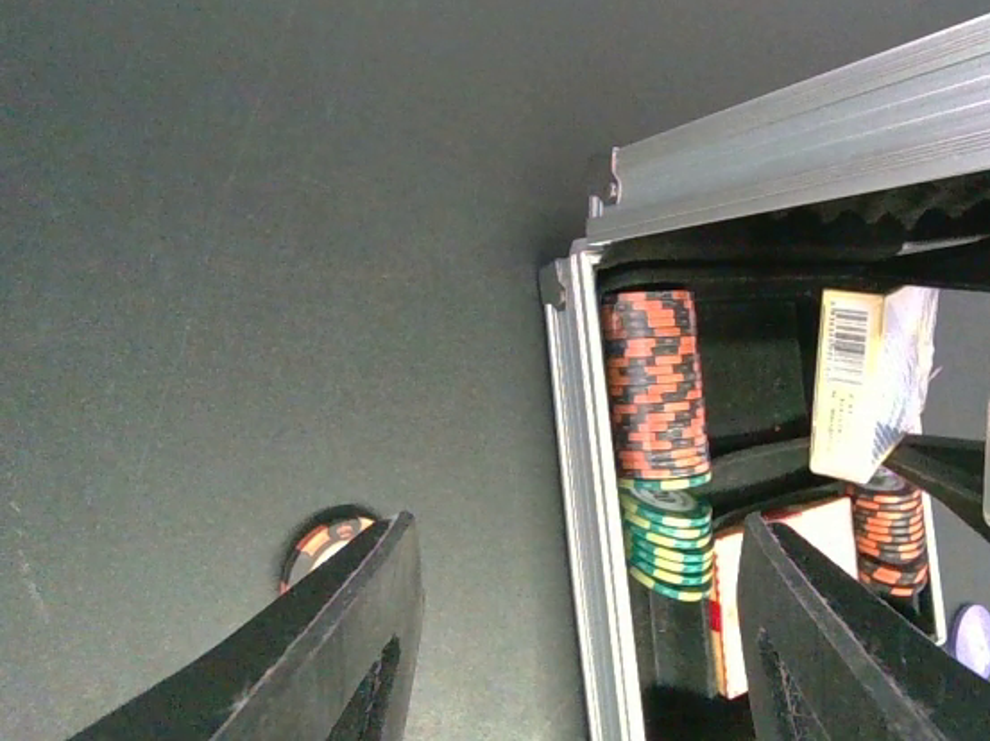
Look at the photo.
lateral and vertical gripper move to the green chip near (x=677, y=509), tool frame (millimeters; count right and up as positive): (36, -106)
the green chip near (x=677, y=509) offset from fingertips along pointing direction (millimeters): 133
